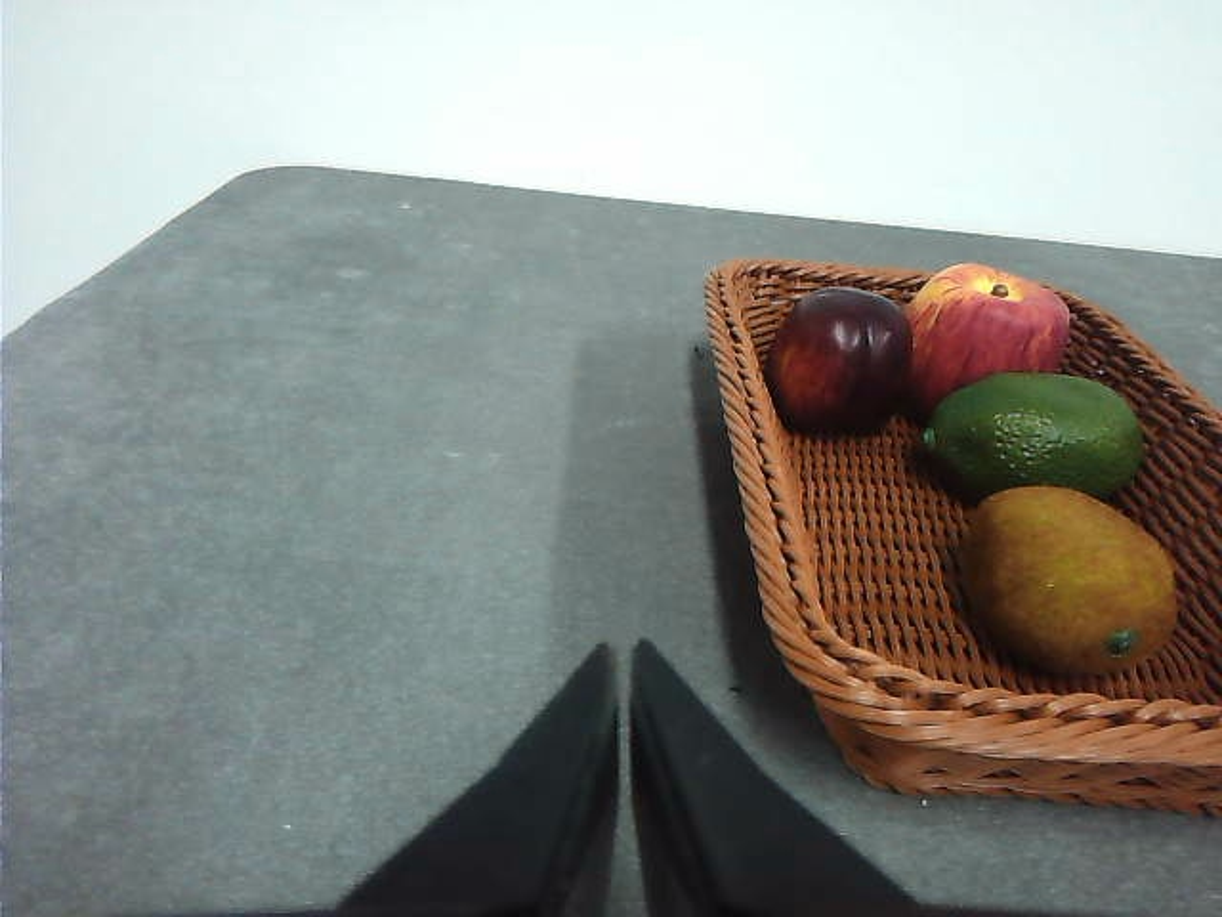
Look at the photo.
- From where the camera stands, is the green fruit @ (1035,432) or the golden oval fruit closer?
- The golden oval fruit
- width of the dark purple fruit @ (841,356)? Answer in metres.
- 0.060 m
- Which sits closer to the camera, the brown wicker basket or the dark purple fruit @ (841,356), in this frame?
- The brown wicker basket
